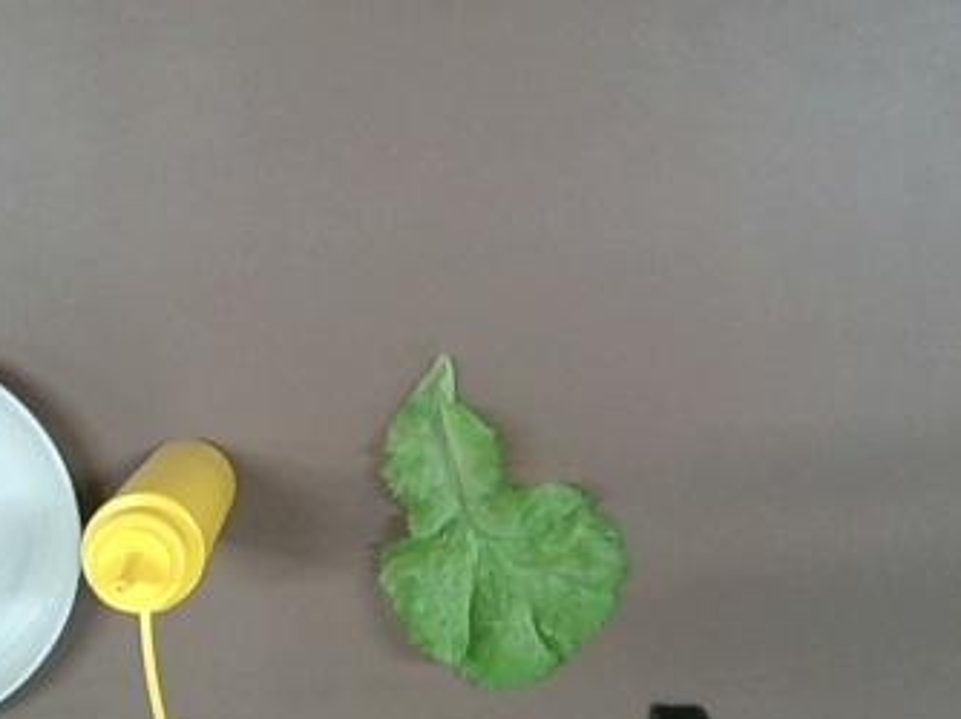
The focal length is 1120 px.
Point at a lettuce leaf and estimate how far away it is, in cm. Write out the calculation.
Position in the image: (490, 562)
Endpoints: (384, 453), (579, 648)
Apparent size = √((579 − 384)² + (648 − 453)²) = 276 px
True size ≈ 14.4 cm
Distance from the camera = focal length × true size / apparent size = 1120 × 14.4 / 276 = 58.4 cm
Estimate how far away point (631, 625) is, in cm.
58.5
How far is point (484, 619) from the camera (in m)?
0.568
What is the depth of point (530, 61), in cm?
56.1
